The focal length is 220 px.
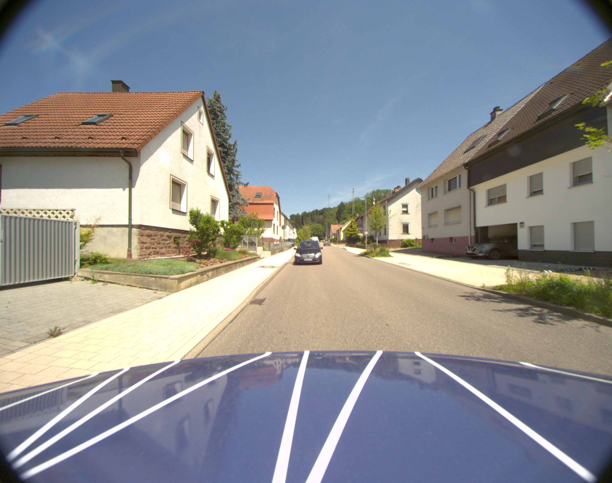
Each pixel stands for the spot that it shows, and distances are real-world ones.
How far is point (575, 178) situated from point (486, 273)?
6.10 meters

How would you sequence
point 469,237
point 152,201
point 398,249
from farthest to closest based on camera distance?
1. point 398,249
2. point 469,237
3. point 152,201

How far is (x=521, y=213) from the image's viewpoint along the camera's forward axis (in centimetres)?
1206

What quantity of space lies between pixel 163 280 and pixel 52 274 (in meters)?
2.33

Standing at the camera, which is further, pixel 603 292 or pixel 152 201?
pixel 152 201

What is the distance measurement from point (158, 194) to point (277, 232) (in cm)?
3193

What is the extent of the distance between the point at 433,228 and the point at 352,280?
639 inches

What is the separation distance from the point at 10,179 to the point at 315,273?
39.4 feet

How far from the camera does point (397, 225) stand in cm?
3254

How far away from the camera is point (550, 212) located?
1060cm

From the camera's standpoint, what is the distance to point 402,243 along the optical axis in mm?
29681

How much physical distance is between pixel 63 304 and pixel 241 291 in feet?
12.3

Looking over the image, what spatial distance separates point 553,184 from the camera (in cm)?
1047

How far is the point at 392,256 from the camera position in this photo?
1898 centimetres

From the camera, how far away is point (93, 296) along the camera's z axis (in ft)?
16.8

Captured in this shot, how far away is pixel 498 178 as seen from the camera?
13214 mm

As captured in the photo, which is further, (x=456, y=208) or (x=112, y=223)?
(x=456, y=208)

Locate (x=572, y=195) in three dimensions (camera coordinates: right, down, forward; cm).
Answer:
(1207, -208, 970)

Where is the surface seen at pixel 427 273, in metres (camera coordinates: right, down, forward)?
(5.54, 1.46, 9.76)

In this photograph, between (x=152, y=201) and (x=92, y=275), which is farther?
(x=152, y=201)

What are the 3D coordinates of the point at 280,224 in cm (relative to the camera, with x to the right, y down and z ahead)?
(-528, -341, 4397)

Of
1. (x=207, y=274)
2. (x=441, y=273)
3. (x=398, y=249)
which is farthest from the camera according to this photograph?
(x=398, y=249)

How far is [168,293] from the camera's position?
18.4 ft
